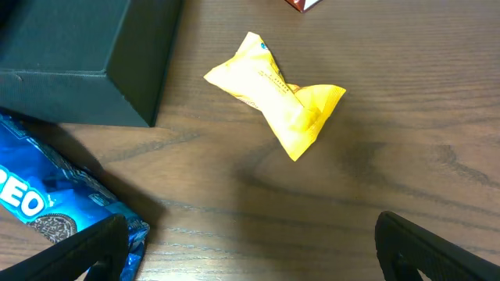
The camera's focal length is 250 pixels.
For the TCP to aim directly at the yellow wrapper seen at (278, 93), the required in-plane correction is 23 millimeters to the right and 23 millimeters up.
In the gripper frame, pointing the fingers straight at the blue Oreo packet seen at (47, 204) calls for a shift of 129 millimeters to the left and 34 millimeters down.
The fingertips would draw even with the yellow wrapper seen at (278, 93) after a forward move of 119 millimeters.
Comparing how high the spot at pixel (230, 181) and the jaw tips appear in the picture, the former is higher.
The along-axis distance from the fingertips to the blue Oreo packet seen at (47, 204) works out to 57 millimeters.
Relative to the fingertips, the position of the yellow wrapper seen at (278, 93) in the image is higher.
